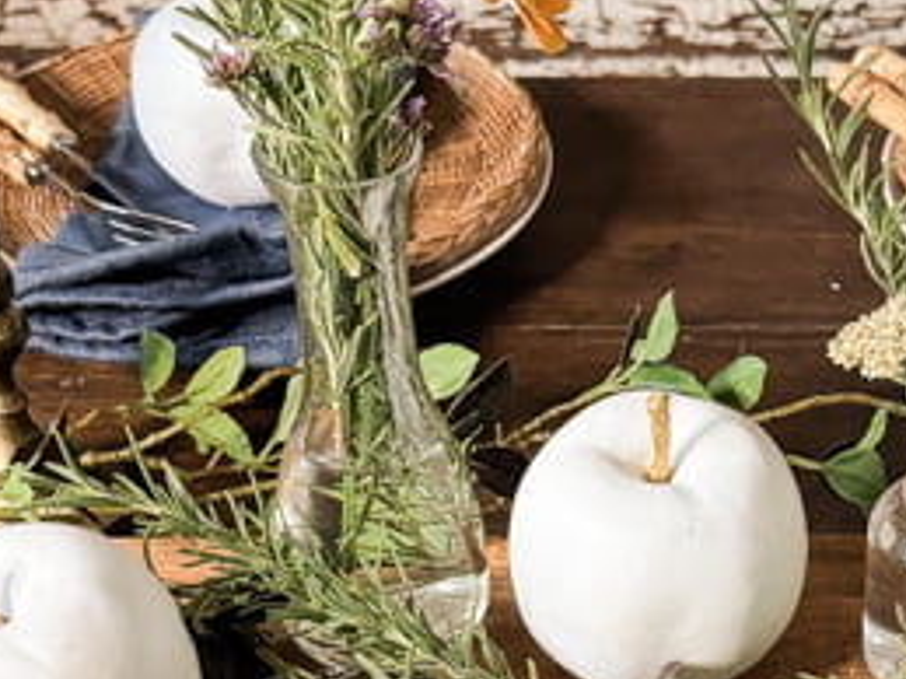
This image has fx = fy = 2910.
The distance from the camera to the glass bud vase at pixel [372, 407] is 40.3 in.
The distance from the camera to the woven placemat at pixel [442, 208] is 53.4 in.
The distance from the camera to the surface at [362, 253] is 38.5 in.
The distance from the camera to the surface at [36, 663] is 36.6 in.
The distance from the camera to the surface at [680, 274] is 53.2 in.
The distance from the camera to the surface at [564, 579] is 39.0 in.
